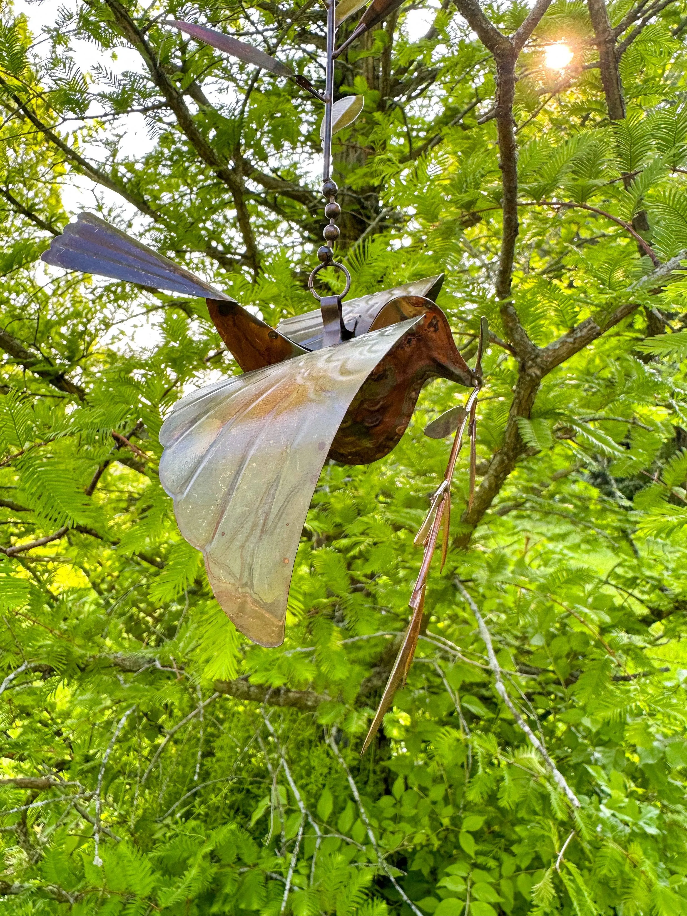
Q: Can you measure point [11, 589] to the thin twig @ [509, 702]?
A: ~69.0 centimetres
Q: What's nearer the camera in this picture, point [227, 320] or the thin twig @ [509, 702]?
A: point [227, 320]
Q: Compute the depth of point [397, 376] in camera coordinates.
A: ~60.9 centimetres
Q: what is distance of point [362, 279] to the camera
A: ~104.2 centimetres
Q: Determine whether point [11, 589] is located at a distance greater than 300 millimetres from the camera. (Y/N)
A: Y
